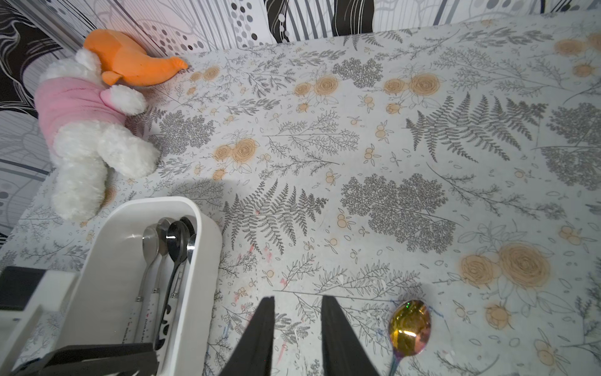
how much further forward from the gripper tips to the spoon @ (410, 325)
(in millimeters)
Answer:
60 millimeters
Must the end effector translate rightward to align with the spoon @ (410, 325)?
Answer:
yes
